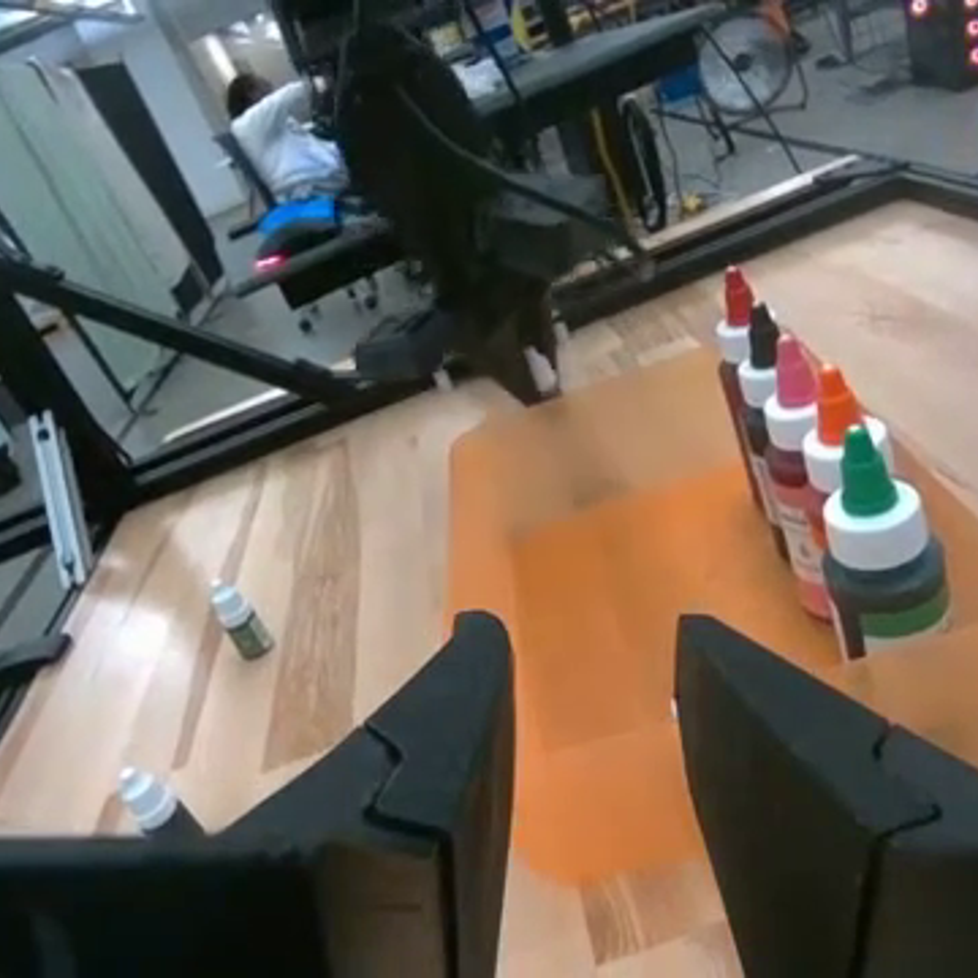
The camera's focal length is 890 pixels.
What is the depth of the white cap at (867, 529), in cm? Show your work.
Actual size ≈ 2.7 cm
Edges: (826, 537), (925, 519)
Apparent size = sqrt((925 - 826)^2 + (537 - 519)^2) = 101 px
Distance from the camera = focal length * actual size / apparent size = 890 * 2.7 / 101 = 23.8 cm
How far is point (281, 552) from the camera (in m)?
0.591
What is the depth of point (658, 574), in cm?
42.4
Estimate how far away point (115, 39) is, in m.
4.497
